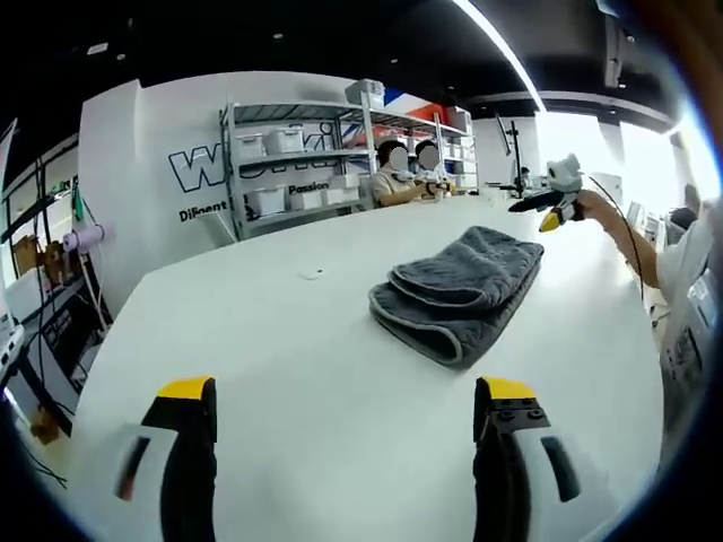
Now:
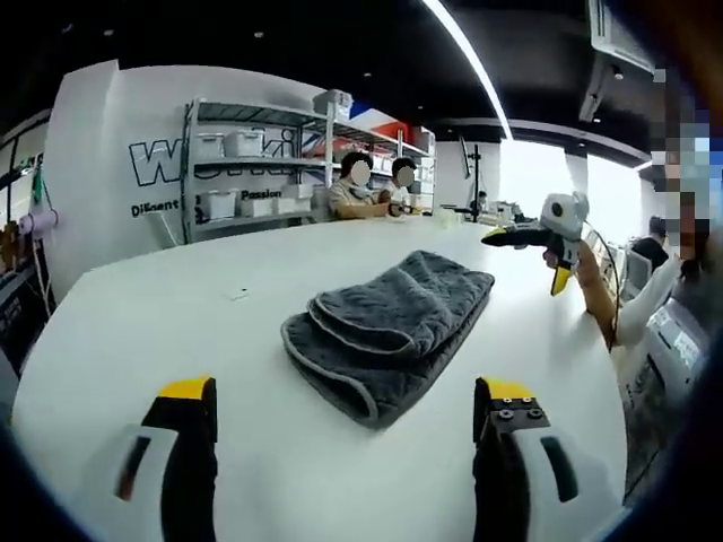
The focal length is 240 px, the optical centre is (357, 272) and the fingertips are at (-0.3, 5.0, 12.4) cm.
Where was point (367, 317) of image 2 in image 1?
[441, 282]
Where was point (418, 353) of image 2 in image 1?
[489, 304]
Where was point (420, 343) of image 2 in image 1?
[490, 296]
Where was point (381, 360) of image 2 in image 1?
[459, 313]
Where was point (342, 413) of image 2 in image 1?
[429, 359]
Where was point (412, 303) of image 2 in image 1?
[477, 268]
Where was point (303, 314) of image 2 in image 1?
[385, 283]
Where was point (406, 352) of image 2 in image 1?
[480, 303]
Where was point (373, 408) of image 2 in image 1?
[458, 348]
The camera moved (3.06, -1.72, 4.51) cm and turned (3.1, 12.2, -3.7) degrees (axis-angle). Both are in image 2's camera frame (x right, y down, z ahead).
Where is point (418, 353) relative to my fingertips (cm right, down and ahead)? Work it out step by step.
In image 1: (489, 304)
Lens distortion: significant, but it mostly cancels in the depth
Without the rotation = (489, 304) rotated by (-3.1, -12.2, 3.7) degrees = (427, 320)
Parallax in y = 320 − 353 = -33 px
Pixels from centre = 320 − 272 = 48 px
Depth = (focal length × move down − pixels from centre × move ahead) ÷ parallax = (240 × (-1.72) − 48 × 4.51) ÷ (-33) = (-412.8 − 216.48) ÷ (-33) = -629.28 ÷ (-33) = 19.1 cm
Right of the camera ≈ 5.3 cm
Down from the camera ≈ 7.0 cm
Offset = (right, down, depth) − fingertips = (5.3, 7.0, 19.1) − (-0.3, 5.0, 12.4) = (5.6, 2.0, 6.7) cm
If I closed now, would that point be between the fingertips? no
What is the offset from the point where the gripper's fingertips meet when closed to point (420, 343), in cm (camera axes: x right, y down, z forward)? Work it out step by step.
In image 1: (490, 296)
Lens distortion: significant, but it mostly cancels in the depth
Without the rotation = (490, 296) rotated by (-3.1, -12.2, 3.7) degrees = (428, 313)
Parallax in y = 313 − 343 = -30 px
Pixels from centre = 313 − 272 = 41 px
Depth = (focal length × move down − pixels from centre × move ahead) ÷ parallax = (240 × (-1.72) − 41 × 4.51) ÷ (-30) = (-412.8 − 184.91) ÷ (-30) = -597.71 ÷ (-30) = 19.9 cm
Right of the camera ≈ 5.6 cm
Down from the camera ≈ 6.3 cm
Offset = (right, down, depth) − fingertips = (5.6, 6.3, 19.9) − (-0.3, 5.0, 12.4) = (5.9, 1.3, 7.5) cm
If I closed now, would that point be between the fingertips? no
